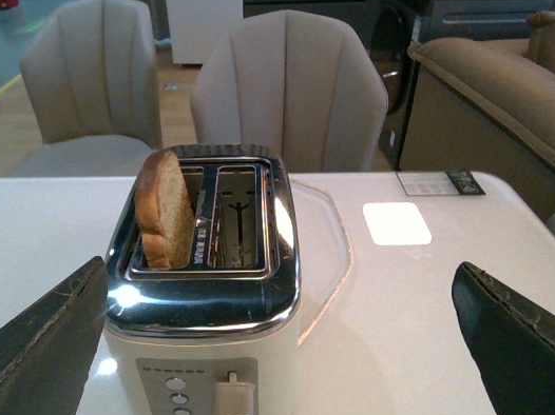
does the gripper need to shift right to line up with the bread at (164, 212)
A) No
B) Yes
A
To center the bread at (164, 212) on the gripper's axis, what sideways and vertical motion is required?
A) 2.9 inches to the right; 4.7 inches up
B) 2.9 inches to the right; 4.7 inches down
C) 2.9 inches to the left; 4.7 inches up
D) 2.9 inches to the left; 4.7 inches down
D
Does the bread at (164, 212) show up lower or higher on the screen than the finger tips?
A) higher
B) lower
A
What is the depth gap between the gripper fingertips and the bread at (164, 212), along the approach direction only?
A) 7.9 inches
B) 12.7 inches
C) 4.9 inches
A
